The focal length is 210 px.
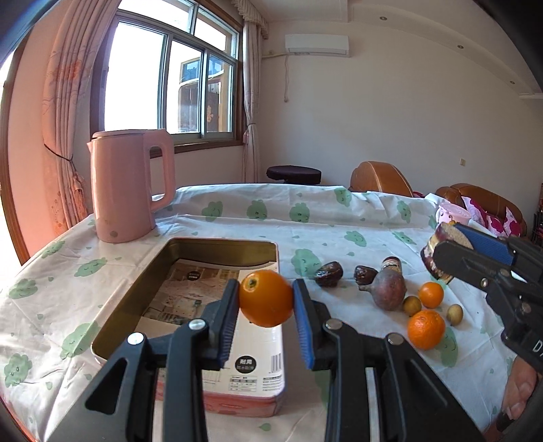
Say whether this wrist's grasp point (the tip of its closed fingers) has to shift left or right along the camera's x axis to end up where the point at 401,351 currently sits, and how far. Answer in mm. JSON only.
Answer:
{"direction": "right", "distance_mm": 52}

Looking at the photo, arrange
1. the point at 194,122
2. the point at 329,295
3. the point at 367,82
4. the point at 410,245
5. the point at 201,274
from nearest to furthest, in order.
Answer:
the point at 329,295
the point at 201,274
the point at 410,245
the point at 194,122
the point at 367,82

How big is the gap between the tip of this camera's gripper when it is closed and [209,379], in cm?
10.1

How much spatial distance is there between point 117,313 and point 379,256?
38.2 cm

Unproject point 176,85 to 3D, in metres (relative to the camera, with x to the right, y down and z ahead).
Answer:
(-0.718, -1.180, 1.247)

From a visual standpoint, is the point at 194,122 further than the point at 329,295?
Yes

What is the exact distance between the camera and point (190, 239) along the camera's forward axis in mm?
273

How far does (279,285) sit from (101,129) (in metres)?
1.224

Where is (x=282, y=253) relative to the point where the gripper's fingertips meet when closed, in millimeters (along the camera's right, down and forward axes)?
(27, -3, 195)

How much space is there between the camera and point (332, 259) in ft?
1.029

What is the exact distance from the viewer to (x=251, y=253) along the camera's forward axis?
0.278m

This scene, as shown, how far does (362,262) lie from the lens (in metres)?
0.306

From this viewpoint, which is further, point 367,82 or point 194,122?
point 367,82

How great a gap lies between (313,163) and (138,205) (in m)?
2.393

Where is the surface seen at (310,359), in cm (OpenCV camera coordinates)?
(1.7, 4.9, 6.8)

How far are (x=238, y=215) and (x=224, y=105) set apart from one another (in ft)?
6.914

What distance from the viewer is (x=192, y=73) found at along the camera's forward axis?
1.370 m

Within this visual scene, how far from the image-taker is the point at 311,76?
1984 mm

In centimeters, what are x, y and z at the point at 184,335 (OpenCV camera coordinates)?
(-3.2, 4.1, 7.1)

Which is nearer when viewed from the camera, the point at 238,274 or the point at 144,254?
the point at 238,274

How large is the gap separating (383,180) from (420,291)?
129.1cm

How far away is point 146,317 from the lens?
0.189m

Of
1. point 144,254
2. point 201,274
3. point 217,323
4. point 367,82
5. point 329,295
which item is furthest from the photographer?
point 367,82

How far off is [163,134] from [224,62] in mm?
2160

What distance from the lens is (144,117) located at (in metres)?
1.078

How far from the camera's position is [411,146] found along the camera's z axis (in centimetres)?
192.9

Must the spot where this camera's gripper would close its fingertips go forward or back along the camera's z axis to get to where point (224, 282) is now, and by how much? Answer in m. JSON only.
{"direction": "forward", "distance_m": 0.129}
